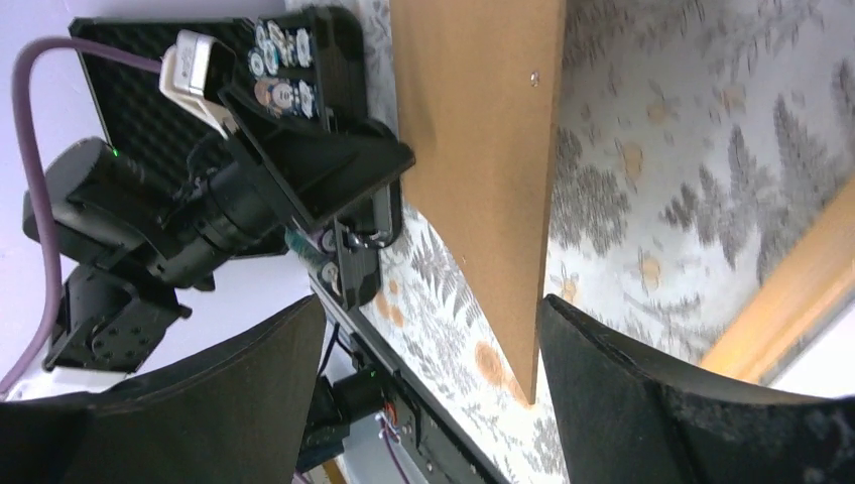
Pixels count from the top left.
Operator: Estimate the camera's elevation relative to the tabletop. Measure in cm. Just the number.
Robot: 20.8
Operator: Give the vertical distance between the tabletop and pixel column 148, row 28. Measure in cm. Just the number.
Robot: 16.9
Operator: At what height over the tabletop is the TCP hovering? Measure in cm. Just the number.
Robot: 13.9
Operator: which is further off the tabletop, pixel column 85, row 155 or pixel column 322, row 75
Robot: pixel column 85, row 155
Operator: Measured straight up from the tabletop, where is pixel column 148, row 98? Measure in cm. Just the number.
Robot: 18.9
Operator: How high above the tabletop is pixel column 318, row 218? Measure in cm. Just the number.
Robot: 12.7
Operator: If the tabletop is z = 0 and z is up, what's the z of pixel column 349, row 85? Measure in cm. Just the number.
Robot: 2.3
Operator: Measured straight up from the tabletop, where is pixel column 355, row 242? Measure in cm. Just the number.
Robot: 4.0
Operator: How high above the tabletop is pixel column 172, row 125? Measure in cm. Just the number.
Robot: 17.1
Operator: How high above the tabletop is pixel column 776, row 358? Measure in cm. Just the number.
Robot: 0.0
